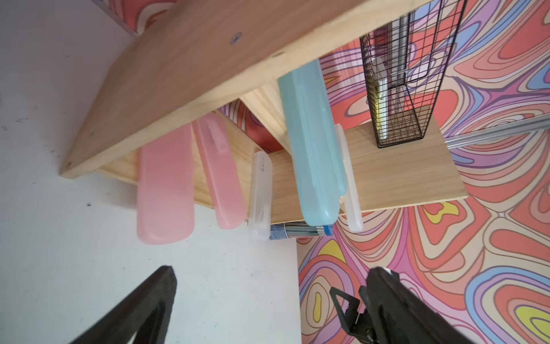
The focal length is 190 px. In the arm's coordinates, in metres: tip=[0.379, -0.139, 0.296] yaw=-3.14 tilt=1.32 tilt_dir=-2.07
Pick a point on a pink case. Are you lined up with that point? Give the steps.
Pink case: at (165, 184)
Where the gripper would land if it went straight down: (51, 286)
Offset right in the image ~ 0.040 m
Offset up in the image ~ 0.114 m
Image right, in the arm's axes = (cos(yaw), sin(yaw)) = (cos(-3.14), sin(-3.14)) = (-1.000, -0.002)
Image up, in the arm's axes = (-sin(yaw), cos(yaw)) = (0.002, -1.000)
Move = offset right * image right + offset up * image up = 0.040 * (-1.000, -0.002) + 0.114 * (0.002, -1.000) = (-0.040, -0.114) m
Goal = tip + move = (0.379, -0.139) + (-0.040, -0.114) = (0.339, -0.253) m
Distance to move = sqrt((-0.040)**2 + (-0.114)**2) = 0.121 m
Lined up (within 0.02 m)? 0.121 >= 0.02, so no
